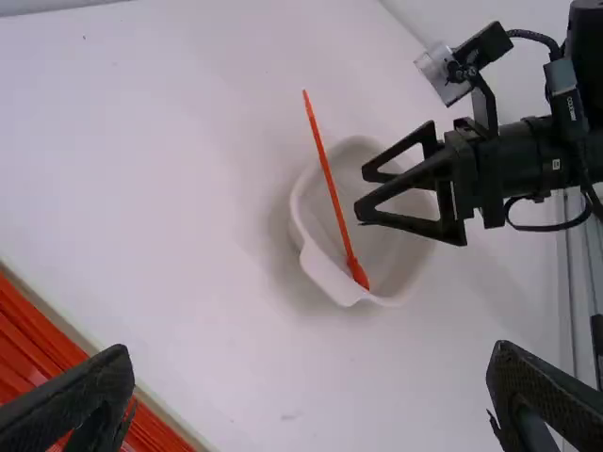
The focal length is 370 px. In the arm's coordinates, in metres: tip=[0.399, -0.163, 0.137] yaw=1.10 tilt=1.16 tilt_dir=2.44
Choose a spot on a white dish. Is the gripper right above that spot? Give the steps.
White dish: at (319, 272)
Where the gripper would land: (179, 440)
Gap right in the picture ≈ 0.080 m
Gap up in the picture ≈ 0.119 m
Picture right, in the arm's axes = (cos(yaw), sin(yaw)) = (cos(1.10), sin(1.10)) = (0.454, 0.891)
Picture up, in the arm's axes = (-sin(yaw), cos(yaw)) = (-0.891, 0.454)
Move = gap right × picture right + gap up × picture up = 0.080 × (0.454, 0.891) + 0.119 × (-0.891, 0.454) = (-0.070, 0.125) m
New position = tip + move = (0.399, -0.163) + (-0.070, 0.125) = (0.329, -0.038) m
Length of the move = √((-0.070)² + 0.125²) = 0.143 m
Lined up (within 0.02 m)? 0.143 ≥ 0.02, so no
